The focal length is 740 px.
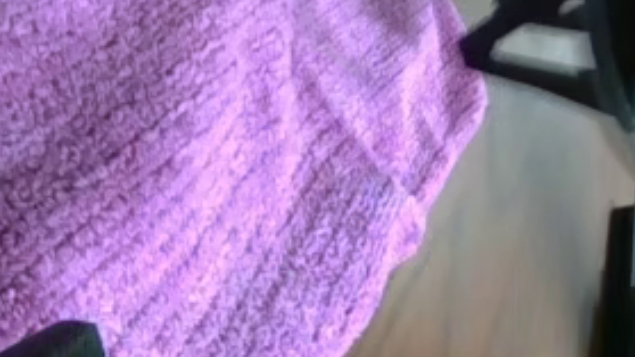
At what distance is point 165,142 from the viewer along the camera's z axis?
182mm

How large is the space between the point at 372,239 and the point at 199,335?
0.253ft

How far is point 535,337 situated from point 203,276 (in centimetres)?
26.9

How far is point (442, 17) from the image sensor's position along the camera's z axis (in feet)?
1.17

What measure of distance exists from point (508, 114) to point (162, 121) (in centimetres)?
29.2

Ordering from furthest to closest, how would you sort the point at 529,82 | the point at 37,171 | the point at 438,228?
the point at 438,228 > the point at 529,82 > the point at 37,171

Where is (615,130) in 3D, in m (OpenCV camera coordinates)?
(0.297, -0.046, 0.704)

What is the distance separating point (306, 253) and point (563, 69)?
4.89 inches

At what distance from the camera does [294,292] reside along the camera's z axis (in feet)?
0.69

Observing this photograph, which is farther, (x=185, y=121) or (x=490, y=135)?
(x=490, y=135)

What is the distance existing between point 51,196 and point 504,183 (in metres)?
0.29

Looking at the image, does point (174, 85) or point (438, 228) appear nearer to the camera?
point (174, 85)

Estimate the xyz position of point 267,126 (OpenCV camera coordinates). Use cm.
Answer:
(-1.4, -1.6, 22.4)

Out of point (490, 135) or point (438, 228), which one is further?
point (490, 135)

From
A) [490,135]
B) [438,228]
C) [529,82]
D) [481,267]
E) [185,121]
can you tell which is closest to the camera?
[185,121]

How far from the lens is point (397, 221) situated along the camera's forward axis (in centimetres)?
25.4

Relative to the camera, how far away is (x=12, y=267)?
14.6cm

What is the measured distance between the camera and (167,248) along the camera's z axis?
0.18 meters

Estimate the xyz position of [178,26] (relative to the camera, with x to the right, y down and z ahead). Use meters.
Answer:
(-0.036, -0.040, 0.198)

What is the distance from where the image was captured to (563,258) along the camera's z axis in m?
0.47

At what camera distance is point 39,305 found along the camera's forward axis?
0.15 metres

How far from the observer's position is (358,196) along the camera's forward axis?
24.7cm
